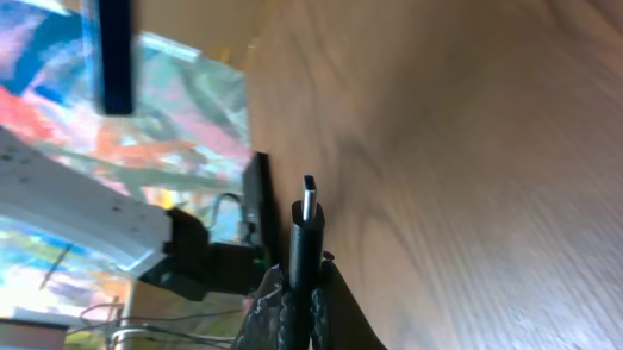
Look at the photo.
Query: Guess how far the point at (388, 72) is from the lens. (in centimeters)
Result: 40 cm, roughly.
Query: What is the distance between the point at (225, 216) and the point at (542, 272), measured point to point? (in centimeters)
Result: 118 cm or so.
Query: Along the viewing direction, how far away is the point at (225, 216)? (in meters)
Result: 1.33 m, roughly.
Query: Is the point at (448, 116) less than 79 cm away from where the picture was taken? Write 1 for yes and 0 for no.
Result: 1
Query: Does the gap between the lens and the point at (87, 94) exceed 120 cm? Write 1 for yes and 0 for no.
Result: 0
